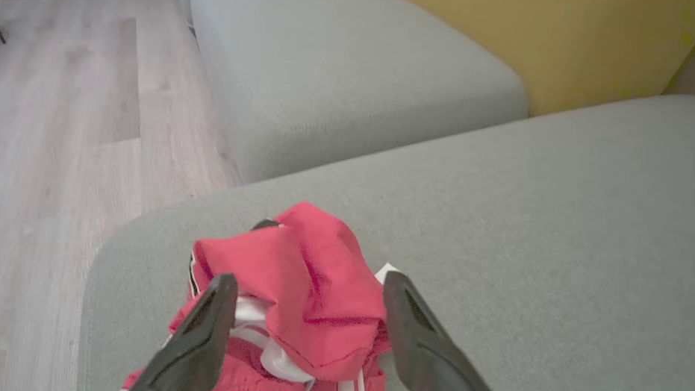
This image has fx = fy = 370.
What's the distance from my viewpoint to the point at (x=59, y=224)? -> 87 cm
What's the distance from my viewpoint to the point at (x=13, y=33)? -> 172 cm
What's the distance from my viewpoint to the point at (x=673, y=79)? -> 81 cm
